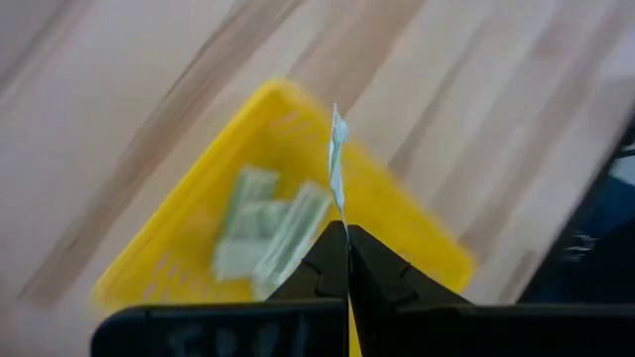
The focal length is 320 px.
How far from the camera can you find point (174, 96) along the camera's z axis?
0.539 feet

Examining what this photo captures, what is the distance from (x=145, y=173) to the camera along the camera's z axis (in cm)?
16.5

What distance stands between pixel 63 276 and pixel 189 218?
66 millimetres

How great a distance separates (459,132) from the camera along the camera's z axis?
23.2 cm

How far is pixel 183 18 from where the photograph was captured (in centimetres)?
16.0

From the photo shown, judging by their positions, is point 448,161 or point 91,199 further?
point 448,161

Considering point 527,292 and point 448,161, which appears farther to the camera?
point 527,292

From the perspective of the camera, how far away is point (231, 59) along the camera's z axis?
0.561 ft

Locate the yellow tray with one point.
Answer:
(417,233)

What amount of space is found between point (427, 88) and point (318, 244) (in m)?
0.169

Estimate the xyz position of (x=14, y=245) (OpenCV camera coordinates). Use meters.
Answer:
(-0.145, 0.030, 0.151)

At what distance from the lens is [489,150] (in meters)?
0.244

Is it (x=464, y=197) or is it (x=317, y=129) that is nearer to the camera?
(x=317, y=129)

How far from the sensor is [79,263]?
161 mm

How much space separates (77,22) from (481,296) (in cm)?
32.2

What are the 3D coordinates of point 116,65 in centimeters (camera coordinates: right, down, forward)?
(-9.8, -5.6, 15.3)

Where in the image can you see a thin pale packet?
[337,160]

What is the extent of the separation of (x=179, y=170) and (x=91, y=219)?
1.90 inches

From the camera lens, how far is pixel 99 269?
0.165 m
